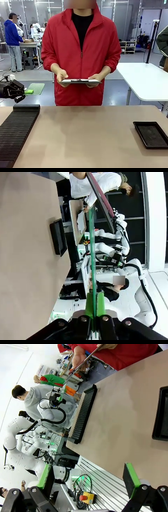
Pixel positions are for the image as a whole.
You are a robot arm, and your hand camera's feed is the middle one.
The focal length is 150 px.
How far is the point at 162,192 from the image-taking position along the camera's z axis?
370.5 cm

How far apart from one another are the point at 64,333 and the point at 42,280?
48.4 centimetres

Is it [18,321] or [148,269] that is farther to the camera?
[148,269]

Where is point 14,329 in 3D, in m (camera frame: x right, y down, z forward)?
(-0.195, 0.197, 0.334)

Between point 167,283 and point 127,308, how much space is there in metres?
1.607

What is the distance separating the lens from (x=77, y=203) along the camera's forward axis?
2.149m

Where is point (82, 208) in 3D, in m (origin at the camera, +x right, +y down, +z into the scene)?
(-0.027, -0.833, 2.485)

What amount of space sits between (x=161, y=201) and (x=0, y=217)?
463.3 centimetres

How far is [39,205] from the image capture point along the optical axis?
0.596 meters

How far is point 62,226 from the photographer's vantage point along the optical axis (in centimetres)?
82.8

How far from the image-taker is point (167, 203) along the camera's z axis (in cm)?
391.1

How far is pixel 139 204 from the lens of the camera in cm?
422.8

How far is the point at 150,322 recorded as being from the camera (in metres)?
0.787

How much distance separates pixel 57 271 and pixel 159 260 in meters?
4.750

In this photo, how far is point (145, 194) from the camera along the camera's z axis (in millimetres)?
3928

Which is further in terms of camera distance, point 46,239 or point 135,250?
point 135,250

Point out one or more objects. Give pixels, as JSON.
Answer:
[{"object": "PCB", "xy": [94, 267]}]

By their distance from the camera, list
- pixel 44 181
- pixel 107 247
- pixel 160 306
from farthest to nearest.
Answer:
pixel 160 306 > pixel 107 247 > pixel 44 181
